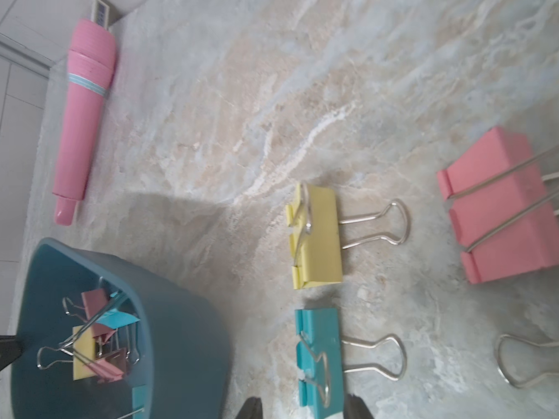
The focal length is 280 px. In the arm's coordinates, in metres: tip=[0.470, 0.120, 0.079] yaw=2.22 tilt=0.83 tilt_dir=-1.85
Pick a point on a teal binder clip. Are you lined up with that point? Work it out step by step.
Teal binder clip: at (321, 386)
Spot straight below the gripper: (369, 372)
Gap right in the image ≈ -0.021 m
Gap up in the image ≈ -0.006 m
Image right, in the arm's axes = (cos(yaw), sin(yaw)) = (cos(2.22), sin(2.22)) = (-0.605, 0.797)
Image up, in the arm's axes = (-sin(yaw), cos(yaw)) = (-0.797, -0.605)
Move = gap right * image right + gap up * image up = -0.021 * (-0.605, 0.797) + (-0.006) * (-0.797, -0.605) = (0.017, -0.013) m
Target = tip + move = (0.470, 0.120) + (0.017, -0.013) = (0.487, 0.107) m
Length of the move = sqrt(0.017^2 + (-0.013)^2) = 0.021 m
Lined up (within 0.02 m)? 0.021 >= 0.02, so no
